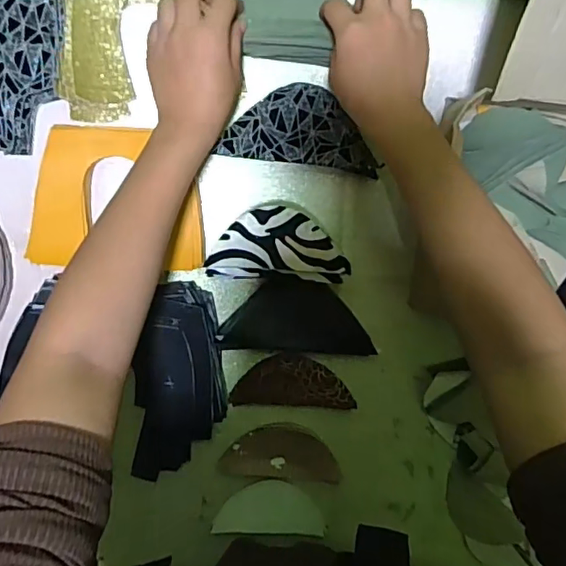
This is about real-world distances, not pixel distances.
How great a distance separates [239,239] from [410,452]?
0.283 meters

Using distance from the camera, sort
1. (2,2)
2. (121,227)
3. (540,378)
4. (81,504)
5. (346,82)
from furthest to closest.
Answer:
(2,2), (346,82), (121,227), (540,378), (81,504)

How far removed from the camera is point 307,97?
49.6cm

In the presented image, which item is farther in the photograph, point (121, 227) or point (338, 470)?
point (338, 470)

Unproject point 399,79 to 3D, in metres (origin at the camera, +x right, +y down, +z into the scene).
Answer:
(0.086, -0.151, 0.396)

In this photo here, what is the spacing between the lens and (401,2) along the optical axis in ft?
1.359

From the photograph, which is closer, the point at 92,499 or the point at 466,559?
the point at 92,499

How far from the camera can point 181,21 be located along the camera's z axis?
1.372 feet

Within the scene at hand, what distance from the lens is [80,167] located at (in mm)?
497

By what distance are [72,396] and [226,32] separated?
0.296 meters

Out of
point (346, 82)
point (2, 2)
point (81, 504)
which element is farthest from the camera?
point (2, 2)

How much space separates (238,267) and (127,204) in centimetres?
11.2

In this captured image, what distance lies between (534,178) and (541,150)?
2.5 centimetres

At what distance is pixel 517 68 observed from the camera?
1.277 ft

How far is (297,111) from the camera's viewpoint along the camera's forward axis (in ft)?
1.630

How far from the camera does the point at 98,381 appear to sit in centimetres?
33.2

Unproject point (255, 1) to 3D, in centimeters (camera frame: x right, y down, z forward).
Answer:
(-2.3, -24.2, 46.1)

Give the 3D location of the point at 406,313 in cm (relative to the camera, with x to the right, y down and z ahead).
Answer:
(12.3, 3.0, 53.6)

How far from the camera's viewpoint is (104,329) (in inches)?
13.77

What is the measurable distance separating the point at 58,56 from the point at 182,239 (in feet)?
0.631

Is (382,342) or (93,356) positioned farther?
(382,342)

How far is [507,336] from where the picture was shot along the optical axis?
33.5 cm

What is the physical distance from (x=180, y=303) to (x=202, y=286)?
0.037 m
